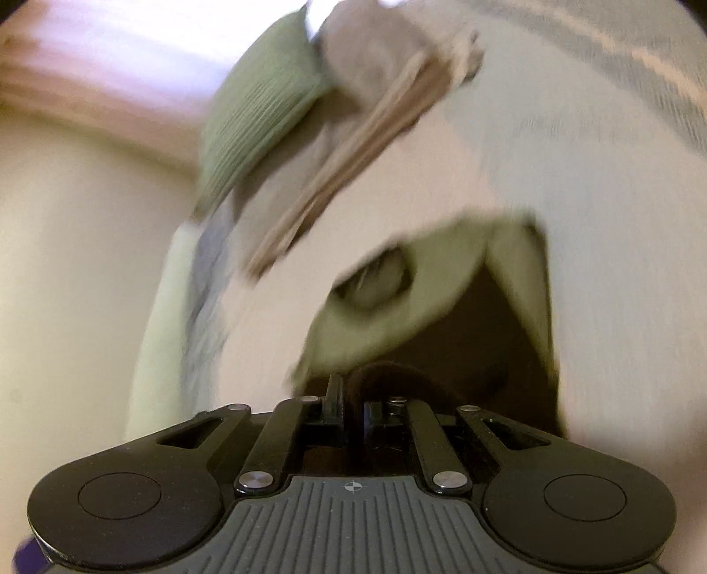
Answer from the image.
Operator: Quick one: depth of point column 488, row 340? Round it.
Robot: roughly 0.26 m
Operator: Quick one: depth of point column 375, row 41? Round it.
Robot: roughly 0.37 m
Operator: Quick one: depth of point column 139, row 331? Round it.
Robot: roughly 1.19 m
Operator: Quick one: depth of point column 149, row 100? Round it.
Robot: roughly 1.31 m
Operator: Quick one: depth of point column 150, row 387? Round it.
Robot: roughly 1.09 m
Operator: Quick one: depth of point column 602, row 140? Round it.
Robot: roughly 0.20 m
